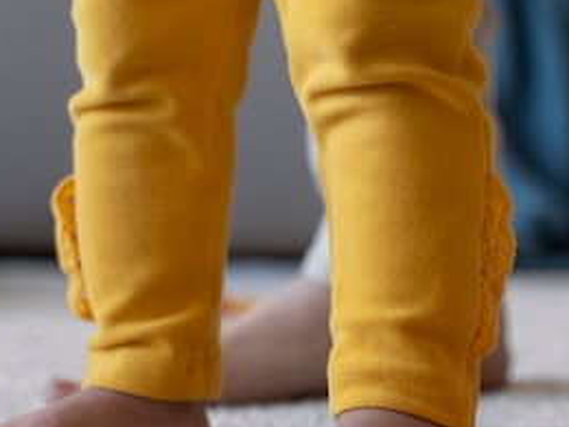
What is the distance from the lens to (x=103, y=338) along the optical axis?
853mm

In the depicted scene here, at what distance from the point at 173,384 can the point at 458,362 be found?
0.15 metres

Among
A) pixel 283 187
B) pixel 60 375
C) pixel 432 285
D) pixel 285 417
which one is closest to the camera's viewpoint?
pixel 432 285

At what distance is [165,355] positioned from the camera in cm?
84

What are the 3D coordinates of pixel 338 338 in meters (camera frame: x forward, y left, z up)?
(0.78, -0.02, -0.06)

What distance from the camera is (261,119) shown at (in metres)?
2.10

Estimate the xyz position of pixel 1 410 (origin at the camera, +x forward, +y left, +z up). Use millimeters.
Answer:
(1049, 168, -117)

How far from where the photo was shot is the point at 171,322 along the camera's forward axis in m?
0.84

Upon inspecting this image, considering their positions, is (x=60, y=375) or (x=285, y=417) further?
(x=60, y=375)

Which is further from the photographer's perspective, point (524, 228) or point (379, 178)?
point (524, 228)

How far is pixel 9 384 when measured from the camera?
1.18m

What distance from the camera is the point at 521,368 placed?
1275 millimetres

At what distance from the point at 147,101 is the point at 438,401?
0.68ft

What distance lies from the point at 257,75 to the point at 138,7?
1.26 meters

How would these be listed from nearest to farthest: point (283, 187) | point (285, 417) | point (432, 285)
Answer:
1. point (432, 285)
2. point (285, 417)
3. point (283, 187)

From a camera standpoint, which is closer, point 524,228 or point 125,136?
point 125,136

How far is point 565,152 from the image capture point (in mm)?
2161

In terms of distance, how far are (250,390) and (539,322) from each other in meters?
0.56

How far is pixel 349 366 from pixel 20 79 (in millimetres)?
1410

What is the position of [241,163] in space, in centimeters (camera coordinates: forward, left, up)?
(210, 5, 6)

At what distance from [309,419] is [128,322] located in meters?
0.21

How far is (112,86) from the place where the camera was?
842mm

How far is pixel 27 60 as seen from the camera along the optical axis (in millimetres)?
2117
